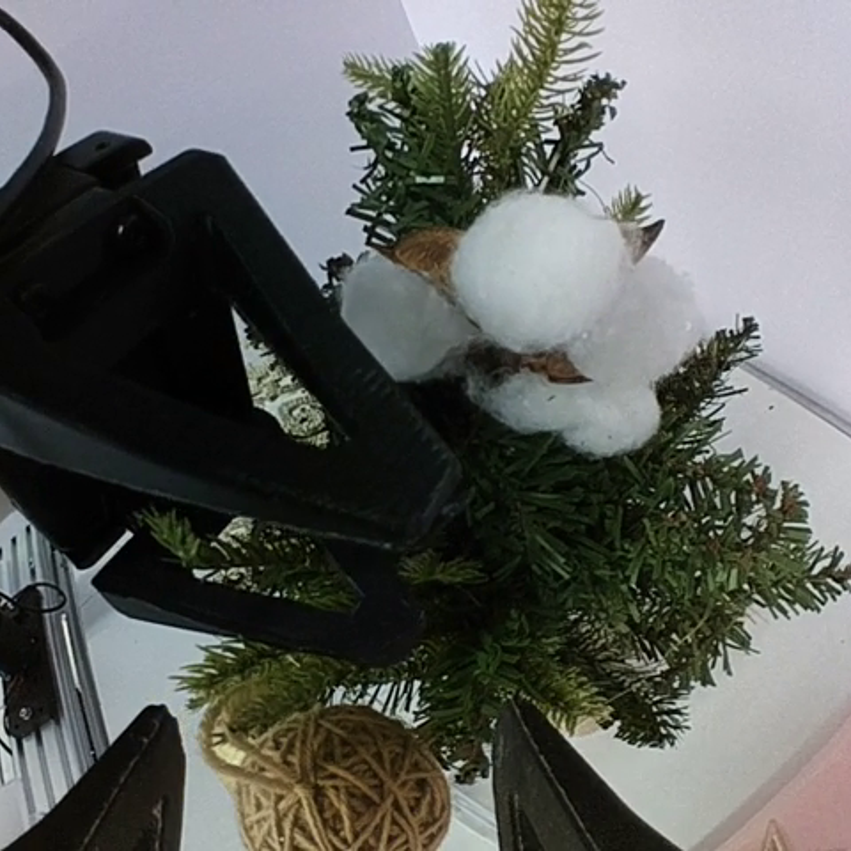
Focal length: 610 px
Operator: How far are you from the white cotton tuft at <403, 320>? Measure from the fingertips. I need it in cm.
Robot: 8.2 centimeters
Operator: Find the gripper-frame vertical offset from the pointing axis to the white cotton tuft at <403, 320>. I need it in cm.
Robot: 5.2 centimeters up
